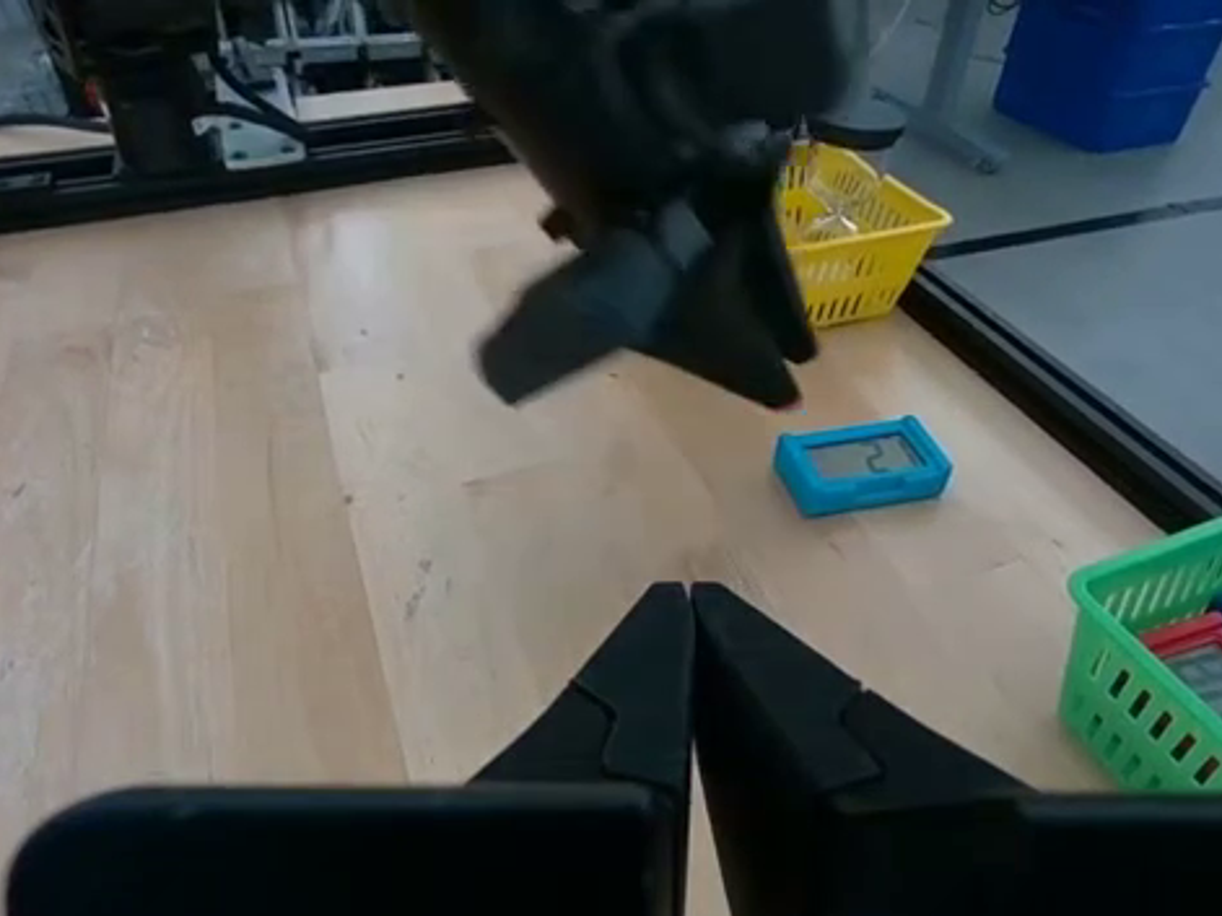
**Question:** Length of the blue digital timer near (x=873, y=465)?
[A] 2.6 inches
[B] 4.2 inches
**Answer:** [A] 2.6 inches

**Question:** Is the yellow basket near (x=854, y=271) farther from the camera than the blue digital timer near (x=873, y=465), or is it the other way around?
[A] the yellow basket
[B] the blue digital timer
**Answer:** [A] the yellow basket

